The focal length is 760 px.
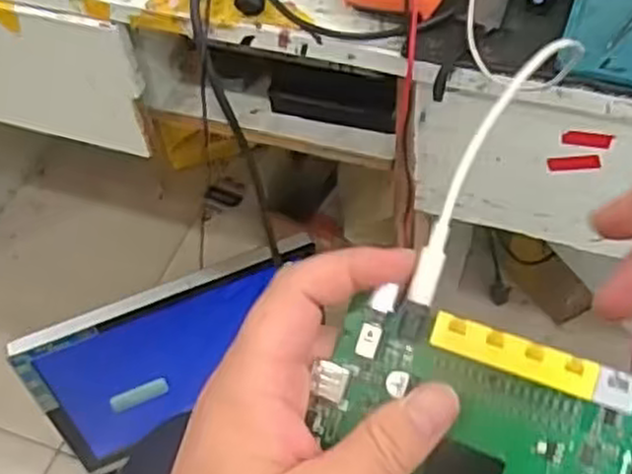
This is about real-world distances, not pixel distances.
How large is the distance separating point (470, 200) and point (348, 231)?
23.95 inches

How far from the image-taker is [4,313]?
4.717 feet

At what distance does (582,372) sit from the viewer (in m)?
0.259

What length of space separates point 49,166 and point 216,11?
106.9 cm

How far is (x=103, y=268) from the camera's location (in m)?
1.497

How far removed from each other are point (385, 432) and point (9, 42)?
0.616m

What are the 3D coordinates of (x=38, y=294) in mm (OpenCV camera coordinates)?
(-529, 109, 1450)

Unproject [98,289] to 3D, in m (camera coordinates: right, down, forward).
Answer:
(-0.430, 0.103, 1.500)

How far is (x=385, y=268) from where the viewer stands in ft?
0.913

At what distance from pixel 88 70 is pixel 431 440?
1.891ft

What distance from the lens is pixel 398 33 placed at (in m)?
0.584

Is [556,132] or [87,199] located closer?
[556,132]

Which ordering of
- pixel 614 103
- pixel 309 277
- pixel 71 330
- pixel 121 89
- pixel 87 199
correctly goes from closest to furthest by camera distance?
pixel 309 277, pixel 614 103, pixel 121 89, pixel 71 330, pixel 87 199

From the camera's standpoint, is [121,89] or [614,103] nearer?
[614,103]

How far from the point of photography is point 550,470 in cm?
26.7

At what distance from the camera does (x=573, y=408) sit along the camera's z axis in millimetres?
267

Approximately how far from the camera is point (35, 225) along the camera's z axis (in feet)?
4.948

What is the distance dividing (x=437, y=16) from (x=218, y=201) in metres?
1.007

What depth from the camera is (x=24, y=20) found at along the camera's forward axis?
27.22 inches

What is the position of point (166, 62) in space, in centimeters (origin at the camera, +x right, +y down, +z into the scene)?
(-15.4, -17.9, 77.4)

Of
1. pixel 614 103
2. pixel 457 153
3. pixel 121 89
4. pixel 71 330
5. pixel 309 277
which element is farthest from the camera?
pixel 71 330

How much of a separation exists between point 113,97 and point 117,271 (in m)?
0.829

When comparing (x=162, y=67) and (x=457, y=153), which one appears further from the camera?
(x=162, y=67)
